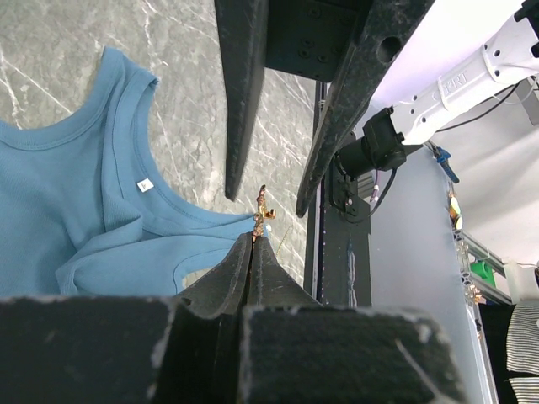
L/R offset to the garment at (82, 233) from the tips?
left by 162 mm
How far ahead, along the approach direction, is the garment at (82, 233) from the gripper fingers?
84 mm
